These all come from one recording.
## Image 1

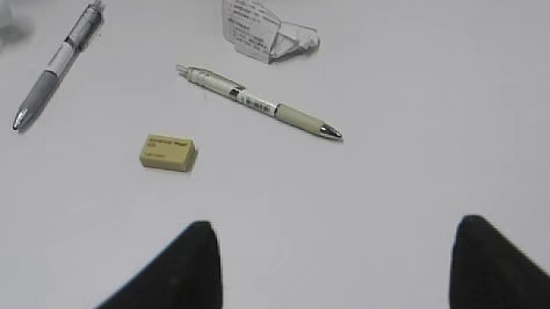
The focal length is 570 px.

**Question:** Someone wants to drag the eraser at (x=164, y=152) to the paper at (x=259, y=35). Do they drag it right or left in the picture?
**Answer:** right

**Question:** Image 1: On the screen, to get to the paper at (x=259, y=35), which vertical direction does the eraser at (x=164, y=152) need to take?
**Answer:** up

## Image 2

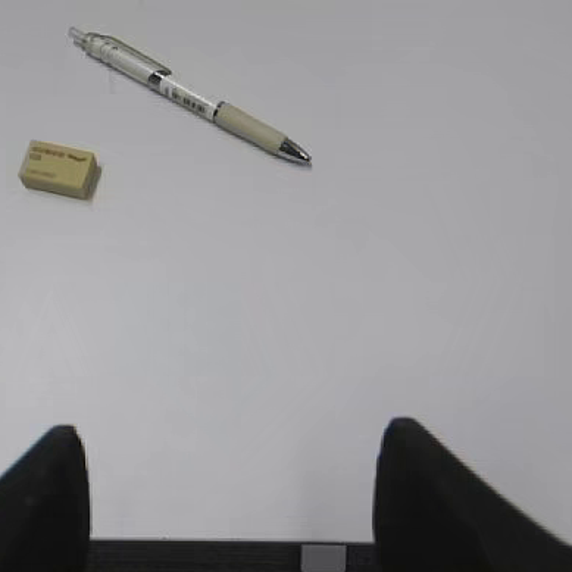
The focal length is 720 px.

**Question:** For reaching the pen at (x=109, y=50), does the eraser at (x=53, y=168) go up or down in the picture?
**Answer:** up

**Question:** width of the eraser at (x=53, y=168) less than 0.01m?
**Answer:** no

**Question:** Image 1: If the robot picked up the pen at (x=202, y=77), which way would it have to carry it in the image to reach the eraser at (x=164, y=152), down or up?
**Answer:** down

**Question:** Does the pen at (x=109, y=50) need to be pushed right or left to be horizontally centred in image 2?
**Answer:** right

